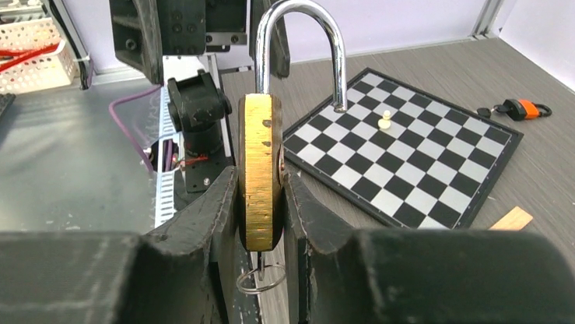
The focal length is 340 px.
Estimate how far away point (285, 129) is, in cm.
63.2
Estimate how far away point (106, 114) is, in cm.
67.9
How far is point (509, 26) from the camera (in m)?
0.835
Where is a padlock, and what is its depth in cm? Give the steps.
Pixel: (520, 109)
Edge pixels: (495, 109), (550, 109)
Apparent span = 550 - 495 = 55 px
Actual span: about 10.5 cm
Depth = focal length * actual span / apparent span = 340 * 10.5 / 55 = 64.9 cm
